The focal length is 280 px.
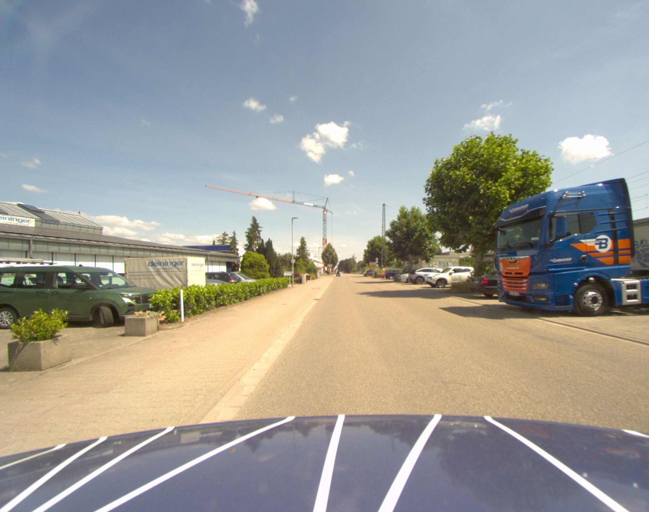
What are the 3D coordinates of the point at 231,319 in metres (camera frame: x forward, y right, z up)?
(9.78, -3.14, -2.19)

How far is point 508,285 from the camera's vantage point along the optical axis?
905 cm

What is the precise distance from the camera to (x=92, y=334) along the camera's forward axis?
317 inches

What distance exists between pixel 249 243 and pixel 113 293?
92.5 feet

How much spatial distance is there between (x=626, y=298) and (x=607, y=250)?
1.45 m

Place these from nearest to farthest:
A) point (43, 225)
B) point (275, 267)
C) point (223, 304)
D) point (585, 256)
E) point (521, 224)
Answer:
1. point (585, 256)
2. point (521, 224)
3. point (223, 304)
4. point (43, 225)
5. point (275, 267)

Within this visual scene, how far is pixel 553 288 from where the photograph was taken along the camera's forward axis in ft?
24.4

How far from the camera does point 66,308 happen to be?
8250 mm

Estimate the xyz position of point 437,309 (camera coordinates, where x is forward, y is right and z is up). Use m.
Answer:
(10.58, 4.38, -2.08)

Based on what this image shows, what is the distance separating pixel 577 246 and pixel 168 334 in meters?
11.4

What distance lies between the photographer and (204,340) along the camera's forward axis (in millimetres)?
6865

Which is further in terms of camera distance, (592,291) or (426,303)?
(426,303)

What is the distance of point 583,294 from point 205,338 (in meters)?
10.2

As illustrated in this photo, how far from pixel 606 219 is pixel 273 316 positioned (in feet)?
34.7

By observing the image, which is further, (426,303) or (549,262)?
(426,303)

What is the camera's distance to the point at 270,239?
116ft

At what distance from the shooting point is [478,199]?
547 inches

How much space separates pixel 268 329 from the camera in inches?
311

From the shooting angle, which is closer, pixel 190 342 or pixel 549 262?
pixel 190 342

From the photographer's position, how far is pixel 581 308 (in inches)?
292

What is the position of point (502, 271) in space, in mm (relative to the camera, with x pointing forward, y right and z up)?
(9231, 6047, -523)

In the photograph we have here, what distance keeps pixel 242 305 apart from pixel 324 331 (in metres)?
7.28

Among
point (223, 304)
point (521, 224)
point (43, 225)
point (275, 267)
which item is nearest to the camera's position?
point (521, 224)
